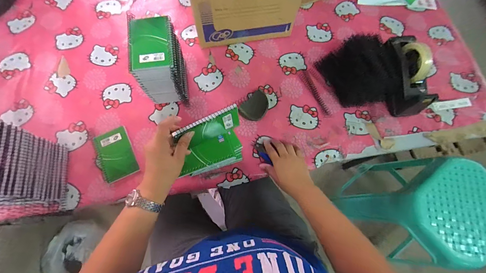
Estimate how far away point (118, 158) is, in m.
0.561
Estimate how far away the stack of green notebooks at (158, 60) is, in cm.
55.3
